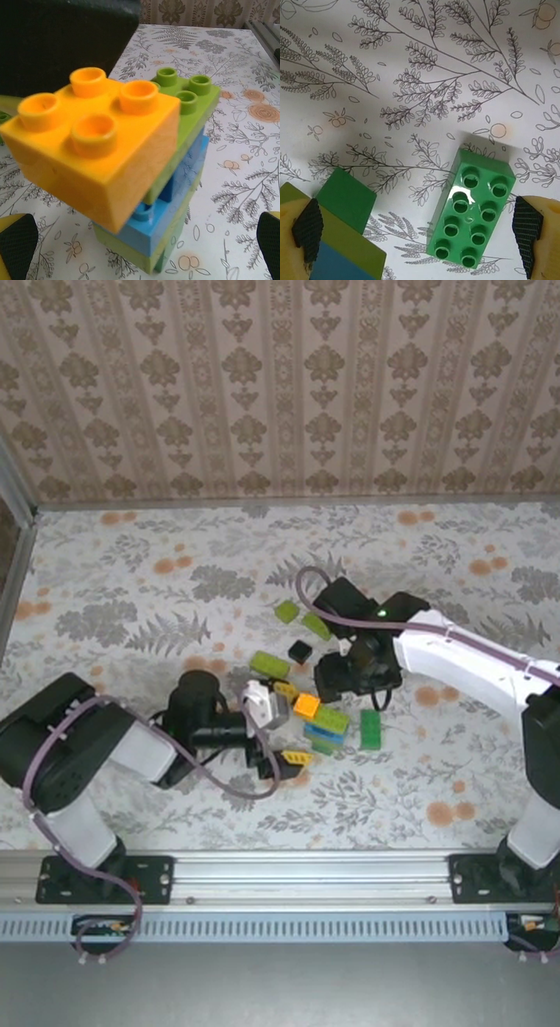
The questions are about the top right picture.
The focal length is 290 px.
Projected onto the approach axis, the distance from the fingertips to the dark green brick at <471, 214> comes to 0.051 meters.
